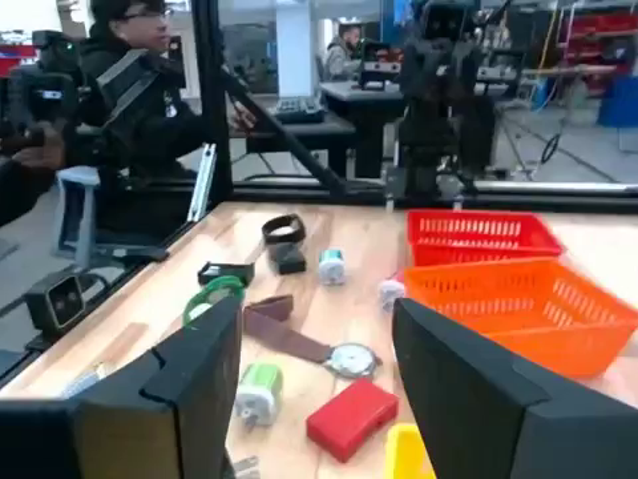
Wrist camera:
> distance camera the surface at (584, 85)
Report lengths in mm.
around 4062mm
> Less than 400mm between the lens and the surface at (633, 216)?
nope
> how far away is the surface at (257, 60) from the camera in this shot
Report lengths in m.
around 3.501m
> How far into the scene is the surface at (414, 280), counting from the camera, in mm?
around 420mm
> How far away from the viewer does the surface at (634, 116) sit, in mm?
around 4040mm
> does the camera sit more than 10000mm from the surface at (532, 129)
nope
